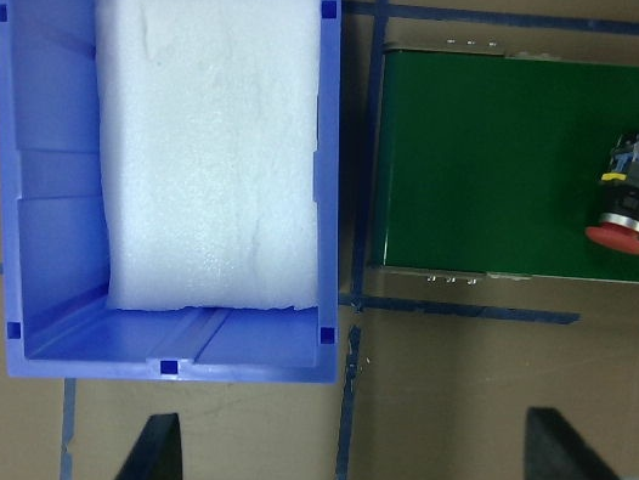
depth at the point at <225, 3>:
418mm
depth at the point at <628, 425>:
485mm
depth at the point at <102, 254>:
446mm
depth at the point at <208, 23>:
419mm
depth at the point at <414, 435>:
488mm
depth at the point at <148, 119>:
427mm
